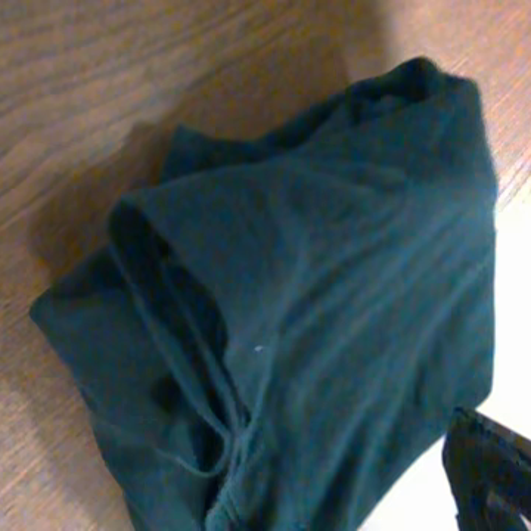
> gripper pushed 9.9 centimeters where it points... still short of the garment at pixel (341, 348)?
no
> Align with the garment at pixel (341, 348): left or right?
right
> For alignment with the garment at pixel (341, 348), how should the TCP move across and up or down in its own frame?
right 4.5 centimeters, then down 2.8 centimeters
